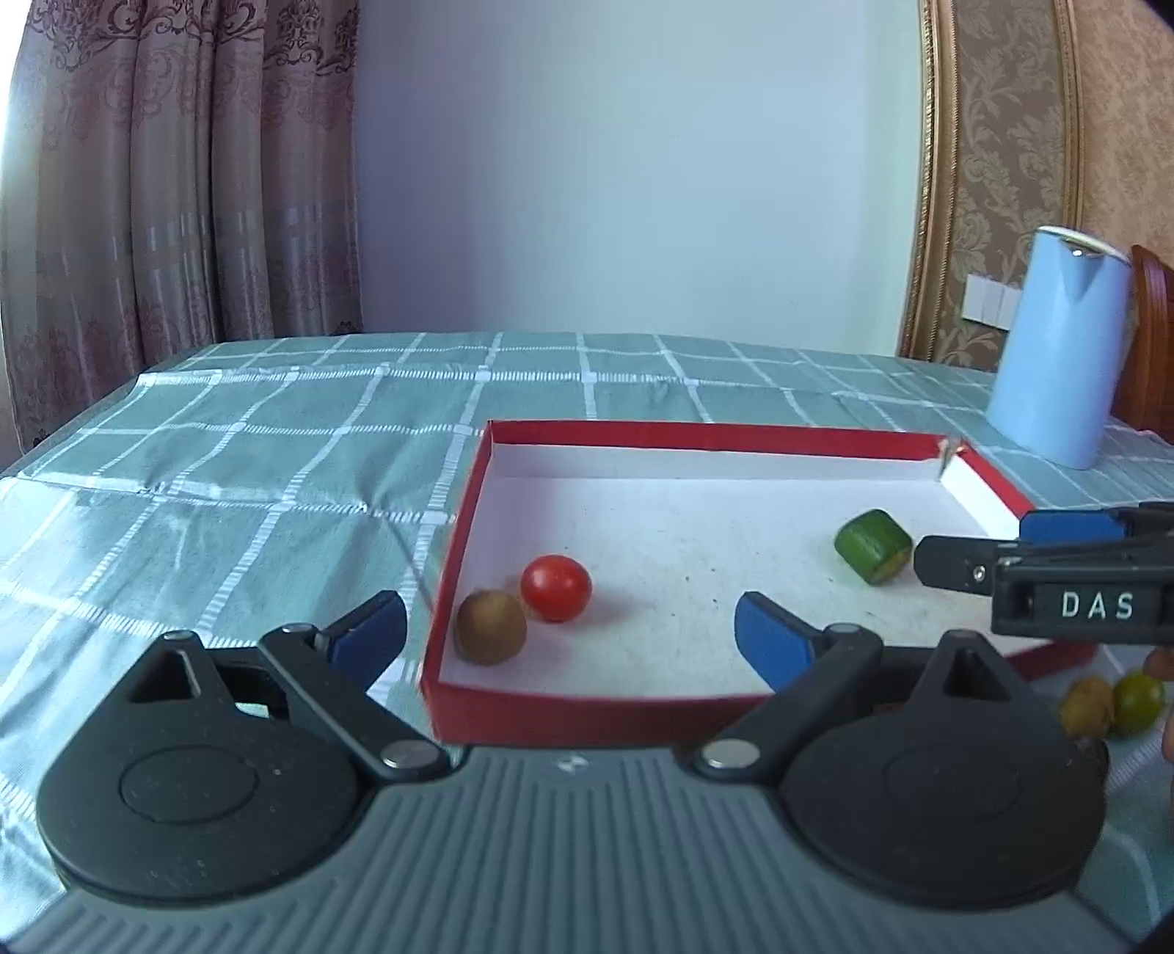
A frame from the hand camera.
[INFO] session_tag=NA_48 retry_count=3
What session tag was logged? The logged session tag is NA_48.
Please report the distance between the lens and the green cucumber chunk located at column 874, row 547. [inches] 9.1 inches
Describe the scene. A gripper with blue-padded fingers faces a shallow box holding a few small round and chunky items on a table with a checked cloth. Another gripper reaches in from the right, and a light blue pitcher stands behind it. Patterned curtains and a pale wall are in the background.
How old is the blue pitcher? Can't tell from a photo.
